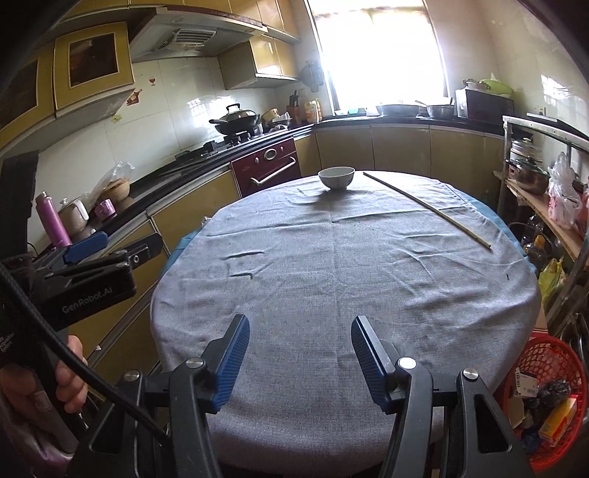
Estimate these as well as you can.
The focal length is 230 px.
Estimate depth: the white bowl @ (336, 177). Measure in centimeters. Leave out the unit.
63.4

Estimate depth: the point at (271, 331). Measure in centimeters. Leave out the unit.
30.5

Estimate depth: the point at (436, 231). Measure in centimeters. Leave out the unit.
41.3

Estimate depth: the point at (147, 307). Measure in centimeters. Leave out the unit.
61.1

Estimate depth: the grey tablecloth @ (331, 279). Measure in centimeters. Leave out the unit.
36.7

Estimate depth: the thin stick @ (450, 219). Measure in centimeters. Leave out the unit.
43.1

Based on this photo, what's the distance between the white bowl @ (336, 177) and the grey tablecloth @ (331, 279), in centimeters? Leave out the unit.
38.8

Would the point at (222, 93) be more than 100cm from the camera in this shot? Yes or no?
yes

